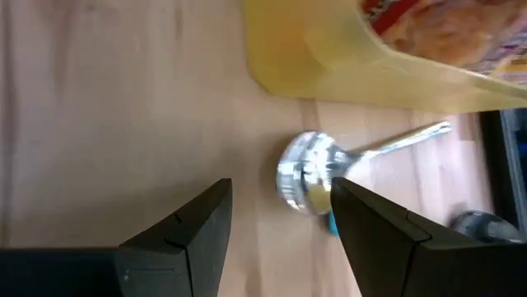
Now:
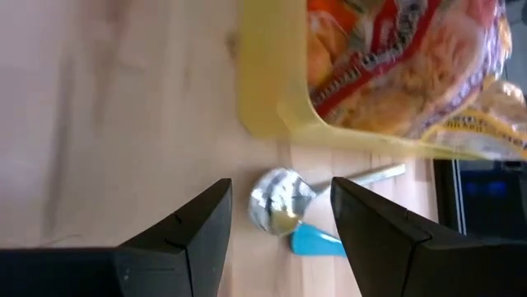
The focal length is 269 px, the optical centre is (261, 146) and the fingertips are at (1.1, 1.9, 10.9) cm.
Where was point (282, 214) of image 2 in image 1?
[318, 187]
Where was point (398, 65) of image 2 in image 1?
out of view
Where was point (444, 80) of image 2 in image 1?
out of view
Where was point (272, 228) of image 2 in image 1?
[307, 206]
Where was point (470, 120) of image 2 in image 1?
out of view
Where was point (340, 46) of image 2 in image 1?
out of view
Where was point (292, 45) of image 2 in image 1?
out of view
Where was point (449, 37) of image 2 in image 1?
out of view
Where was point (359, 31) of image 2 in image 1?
out of view
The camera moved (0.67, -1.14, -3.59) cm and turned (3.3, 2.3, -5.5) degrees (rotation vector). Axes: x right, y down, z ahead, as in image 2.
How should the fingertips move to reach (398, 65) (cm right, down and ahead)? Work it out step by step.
Same point in image 1: out of view, so can't triangulate
Depth by eye: about 13.8 cm
Right of the camera = (x - centre x) * depth / focal length = (398 - 261) * 13.8 / 269 = 7.0 cm
Down from the camera = (y - centre y) * depth / focal length = (65 - 146) * 13.8 / 269 = -4.2 cm
From the fingertips = (right, down, depth) - fingertips = (7.0, -4.2, 13.8) - (1.1, 1.9, 10.9) = (5.9, -6.1, 2.9) cm
If I closed now, would that point be between the fingertips? no
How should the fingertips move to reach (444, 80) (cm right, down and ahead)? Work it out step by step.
Same point in image 1: out of view, so can't triangulate
Depth by eye: about 12.6 cm
Right of the camera = (x - centre x) * depth / focal length = (444 - 261) * 12.6 / 269 = 8.6 cm
Down from the camera = (y - centre y) * depth / focal length = (80 - 146) * 12.6 / 269 = -3.1 cm
From the fingertips = (right, down, depth) - fingertips = (8.6, -3.1, 12.6) - (1.1, 1.9, 10.9) = (7.5, -5.0, 1.7) cm
If I closed now, would that point be between the fingertips? no
